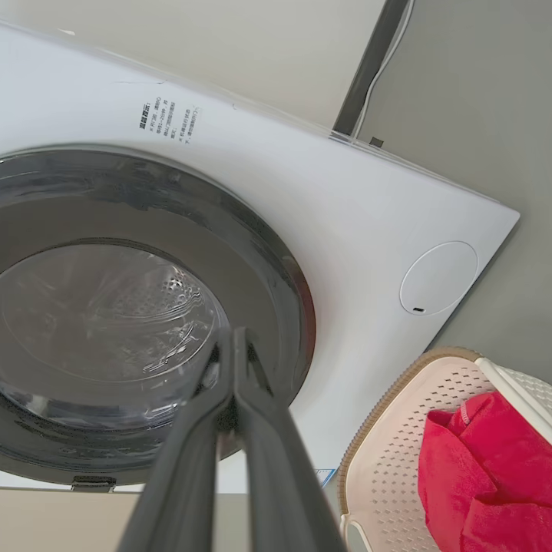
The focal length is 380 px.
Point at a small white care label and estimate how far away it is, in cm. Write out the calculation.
Pixel: (170, 117)
Edges: (141, 110), (196, 126)
Span in the image = √((196 − 141)² + (126 − 110)²) = 57 px
Actual span ≈ 4.8 cm
Depth = focal length × actual span / span in the image = 380 × 4.8 / 57 = 32.0 cm
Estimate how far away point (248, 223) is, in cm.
33.8
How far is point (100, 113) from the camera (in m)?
0.312
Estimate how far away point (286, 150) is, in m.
0.345
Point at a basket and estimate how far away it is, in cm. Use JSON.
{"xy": [449, 376], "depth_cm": 40.2}
